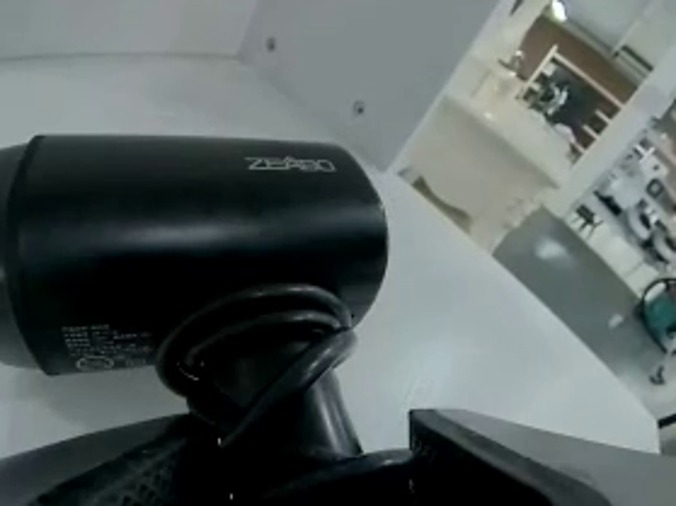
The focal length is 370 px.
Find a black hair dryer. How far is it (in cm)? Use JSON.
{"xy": [180, 255], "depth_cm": 9.8}
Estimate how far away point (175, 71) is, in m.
0.32
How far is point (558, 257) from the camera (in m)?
2.69
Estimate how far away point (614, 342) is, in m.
2.19
